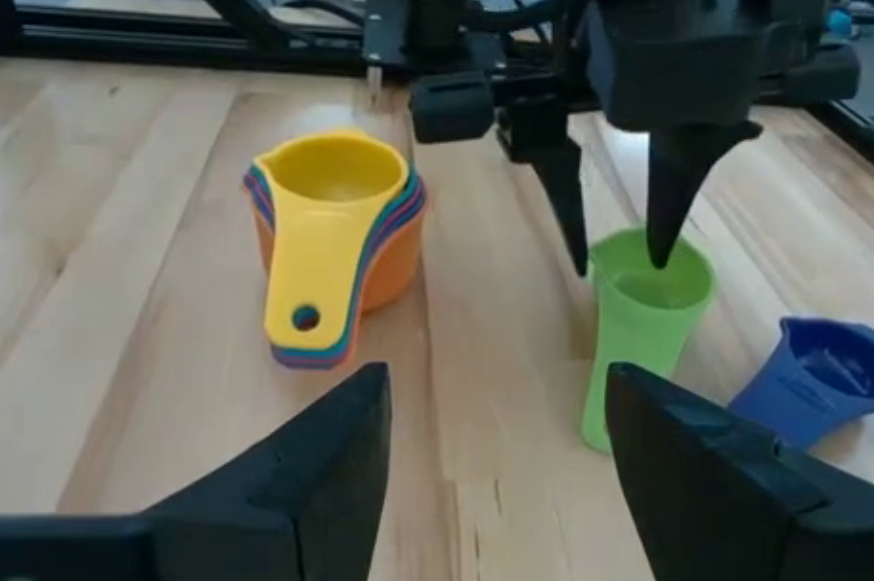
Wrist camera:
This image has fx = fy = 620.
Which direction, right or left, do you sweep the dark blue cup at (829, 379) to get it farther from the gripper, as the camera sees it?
right
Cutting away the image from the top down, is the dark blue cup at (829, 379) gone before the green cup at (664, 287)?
no
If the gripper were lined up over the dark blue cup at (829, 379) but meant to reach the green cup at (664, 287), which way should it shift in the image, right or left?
left
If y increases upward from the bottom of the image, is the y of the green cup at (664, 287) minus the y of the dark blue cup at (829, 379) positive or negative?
positive
